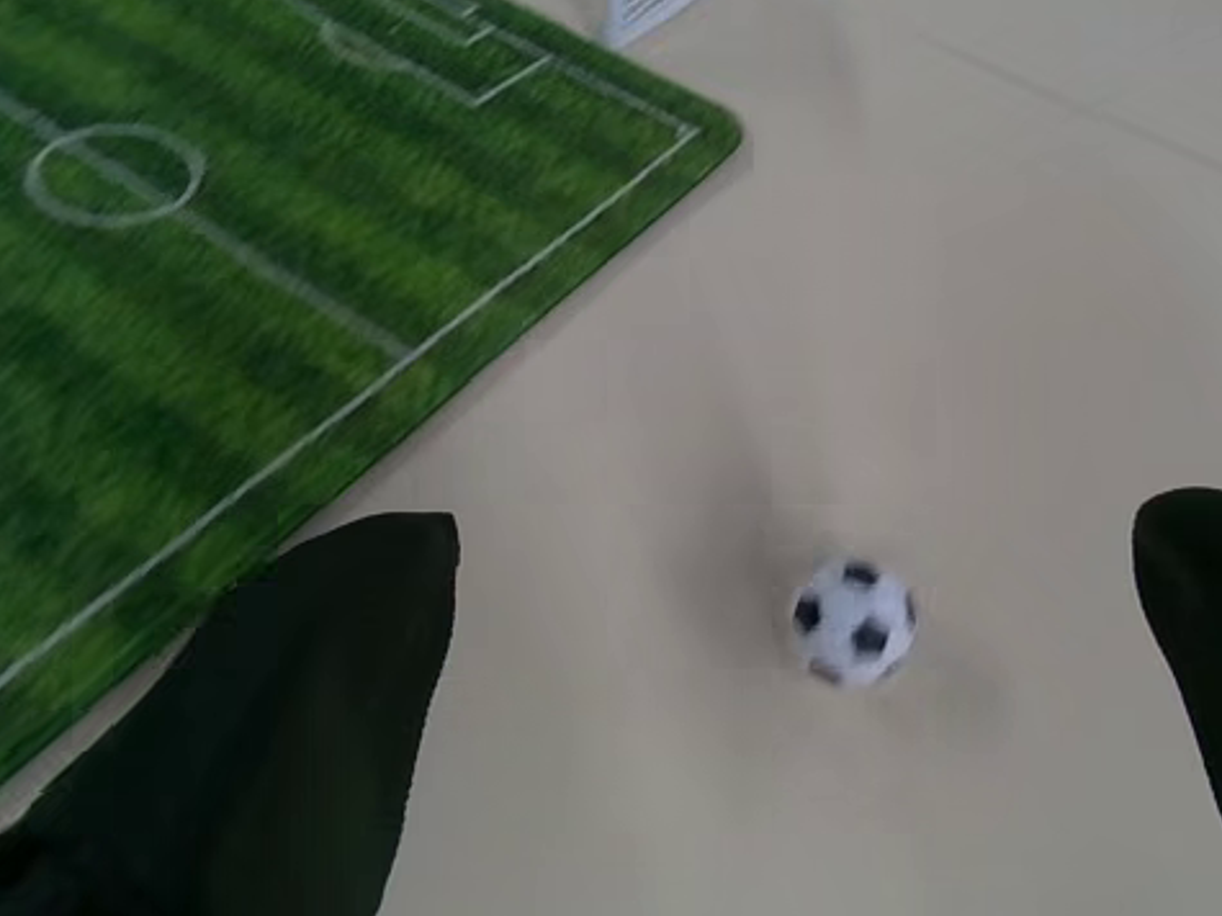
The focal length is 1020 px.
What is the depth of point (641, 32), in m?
0.299
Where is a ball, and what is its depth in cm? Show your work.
Pixel: (850, 616)
Edges: (855, 559), (855, 685)
Apparent span = 685 - 559 = 126 px
Real span ≈ 2.2 cm
Distance = focal length × real span / apparent span = 1020 × 2.2 / 126 = 17.8 cm
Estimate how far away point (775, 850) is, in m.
0.162
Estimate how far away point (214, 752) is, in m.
0.060
